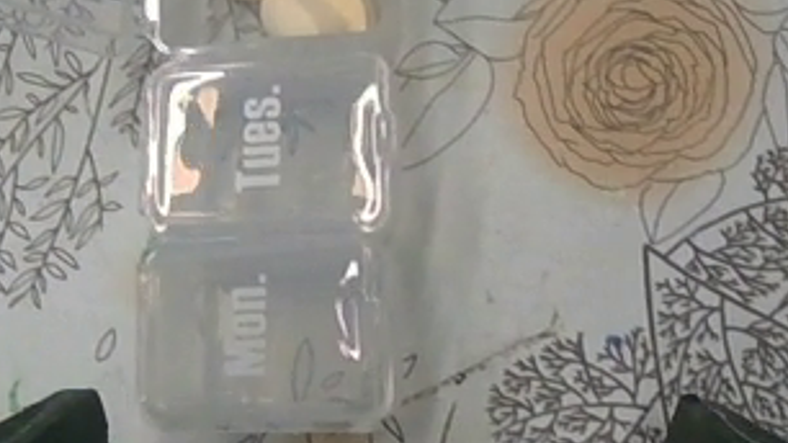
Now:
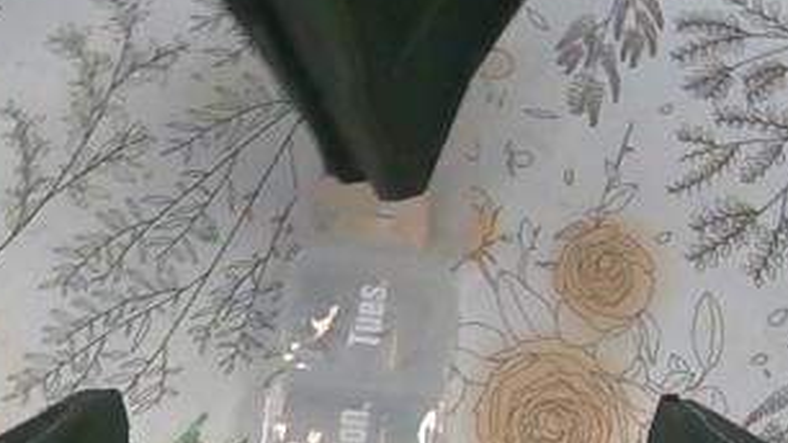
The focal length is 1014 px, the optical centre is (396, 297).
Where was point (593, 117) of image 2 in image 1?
out of view
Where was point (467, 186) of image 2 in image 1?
out of view
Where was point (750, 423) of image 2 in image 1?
out of view
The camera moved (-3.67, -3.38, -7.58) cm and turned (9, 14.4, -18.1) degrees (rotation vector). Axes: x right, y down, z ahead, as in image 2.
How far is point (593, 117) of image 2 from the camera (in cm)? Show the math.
Match in image 1: out of view, so can't triangulate
Depth by eye ≈ 27.4 cm
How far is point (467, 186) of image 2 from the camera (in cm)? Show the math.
Match in image 1: out of view, so can't triangulate
Depth by eye ≈ 26.4 cm
